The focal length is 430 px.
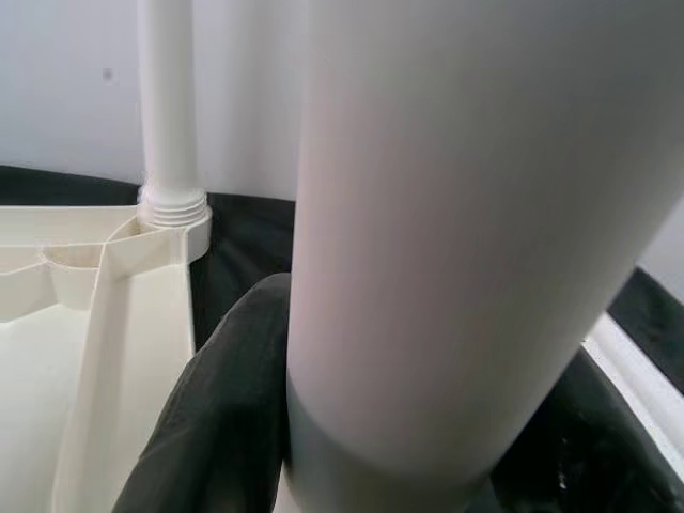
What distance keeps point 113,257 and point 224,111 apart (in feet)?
0.61

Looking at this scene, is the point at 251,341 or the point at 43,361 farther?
the point at 43,361

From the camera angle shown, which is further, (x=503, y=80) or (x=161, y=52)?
(x=161, y=52)

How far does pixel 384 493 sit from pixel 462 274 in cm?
3.3

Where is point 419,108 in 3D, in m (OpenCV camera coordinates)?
(0.009, -0.017, 0.050)

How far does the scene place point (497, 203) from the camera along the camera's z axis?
5.2cm

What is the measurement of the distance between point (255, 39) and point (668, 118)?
43.7cm

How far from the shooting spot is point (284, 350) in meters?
0.06

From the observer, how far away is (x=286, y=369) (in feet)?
0.21

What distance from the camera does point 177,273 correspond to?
398mm

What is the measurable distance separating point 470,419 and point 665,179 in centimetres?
3.7

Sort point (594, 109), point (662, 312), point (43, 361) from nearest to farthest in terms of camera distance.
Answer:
point (594, 109) → point (43, 361) → point (662, 312)

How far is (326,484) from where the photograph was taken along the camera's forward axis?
6.3cm

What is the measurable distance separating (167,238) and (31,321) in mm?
125

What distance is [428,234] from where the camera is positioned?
2.18 inches

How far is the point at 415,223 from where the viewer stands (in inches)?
2.17

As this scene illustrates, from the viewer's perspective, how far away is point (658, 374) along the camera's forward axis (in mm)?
372

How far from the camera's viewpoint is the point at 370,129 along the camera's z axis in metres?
0.05

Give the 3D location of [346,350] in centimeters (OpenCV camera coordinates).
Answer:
(0.1, 1.2, 5.4)

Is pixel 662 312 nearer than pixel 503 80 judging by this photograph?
No

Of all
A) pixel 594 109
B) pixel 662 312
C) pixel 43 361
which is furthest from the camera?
pixel 662 312

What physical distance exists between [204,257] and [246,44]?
0.695 ft

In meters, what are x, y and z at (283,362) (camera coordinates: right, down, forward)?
(-0.009, 0.016, 0.063)
